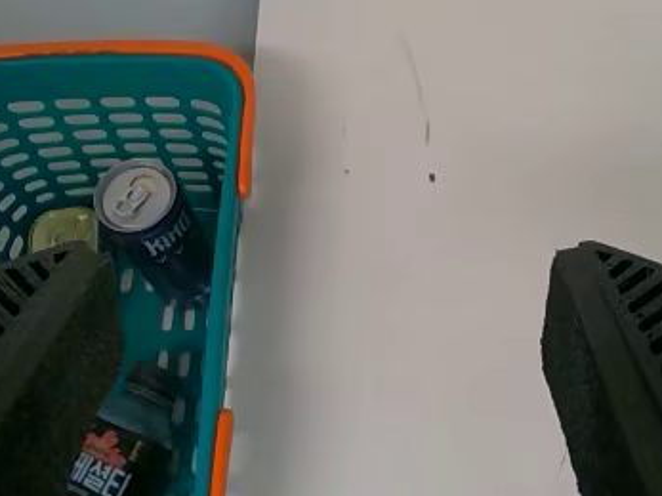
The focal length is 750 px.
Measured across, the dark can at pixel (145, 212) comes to 5.0 cm.
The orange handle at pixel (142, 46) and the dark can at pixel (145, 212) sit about 11.5 cm from each other.
